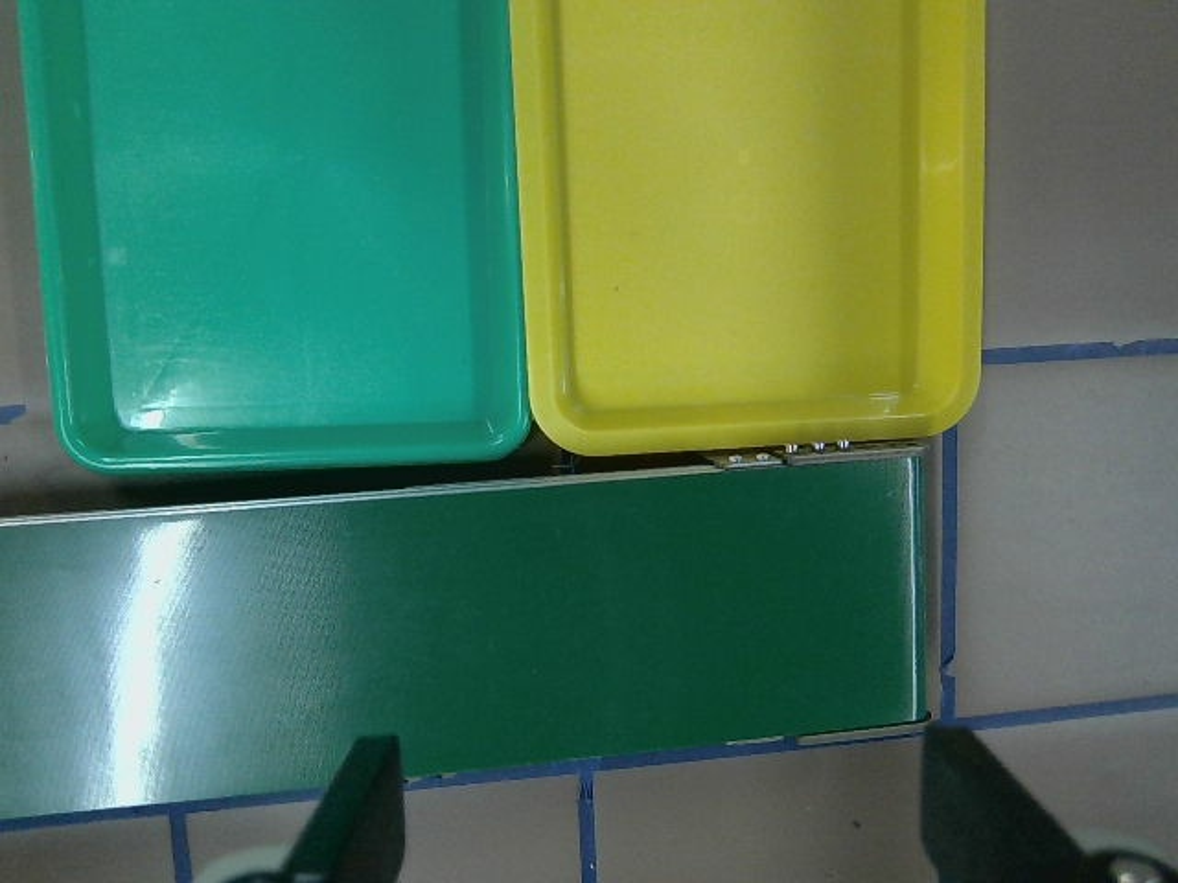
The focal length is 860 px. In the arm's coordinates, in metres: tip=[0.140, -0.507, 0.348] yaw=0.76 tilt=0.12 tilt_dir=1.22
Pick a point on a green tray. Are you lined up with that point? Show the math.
Green tray: pixel (277, 179)
Spot straight below the gripper: (558, 525)
Offset right in the image ≈ -0.146 m
Offset up in the image ≈ 0.187 m
Image right, in the arm's axes = (cos(yaw), sin(yaw)) = (cos(0.76), sin(0.76)) = (0.725, 0.689)
Image up, in the arm's axes = (-sin(yaw), cos(yaw)) = (-0.689, 0.725)
Move = offset right * image right + offset up * image up = -0.146 * (0.725, 0.689) + 0.187 * (-0.689, 0.725) = (-0.235, 0.035) m
Target = tip + move = (0.140, -0.507) + (-0.235, 0.035) = (-0.095, -0.472) m
Distance to move = sqrt((-0.235)^2 + 0.035^2) = 0.238 m
Lined up (within 0.02 m)? 0.238 >= 0.02, so no
